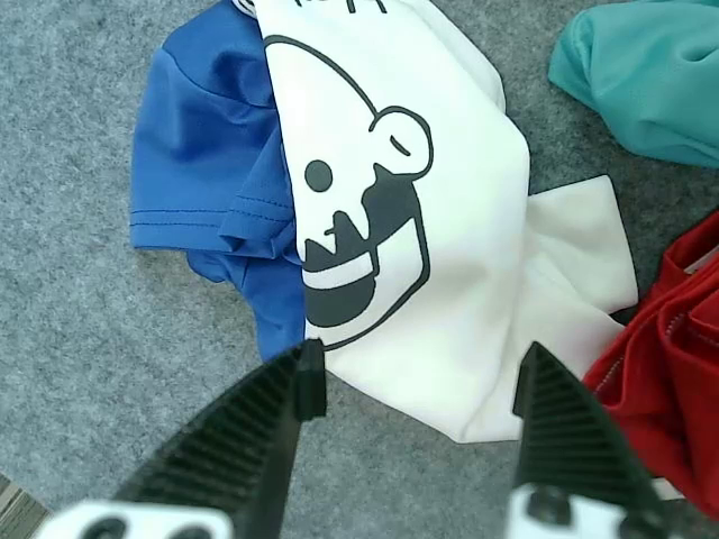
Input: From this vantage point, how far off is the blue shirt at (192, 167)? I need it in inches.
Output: 9.3 inches
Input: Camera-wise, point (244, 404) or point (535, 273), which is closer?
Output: point (244, 404)
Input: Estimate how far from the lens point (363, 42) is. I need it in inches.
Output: 7.5 inches
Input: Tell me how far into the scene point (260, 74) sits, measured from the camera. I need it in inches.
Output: 7.8 inches
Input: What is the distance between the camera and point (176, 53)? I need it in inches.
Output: 8.4 inches
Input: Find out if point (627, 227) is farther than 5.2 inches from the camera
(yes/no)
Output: yes
